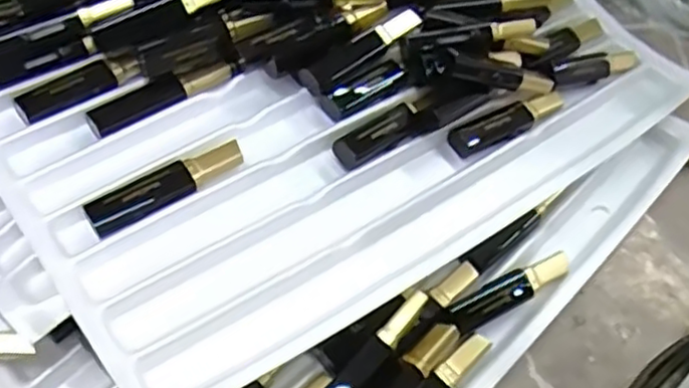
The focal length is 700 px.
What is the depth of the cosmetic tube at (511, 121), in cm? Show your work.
Endpoints: (451, 147), (561, 99)
Real size ≈ 7.3 cm
Apparent size = √((561 - 451)² + (147 - 99)²) = 120 px
Depth = focal length · real size / apparent size = 700 · 7.3 / 120 = 42.6 cm
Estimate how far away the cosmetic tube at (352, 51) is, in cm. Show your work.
Endpoints: (306, 87), (417, 12)
Real size ≈ 7.9 cm
Apparent size = √((417 - 306)² + (87 - 12)²) = 134 px
Depth = focal length · real size / apparent size = 700 · 7.9 / 134 = 41.3 cm
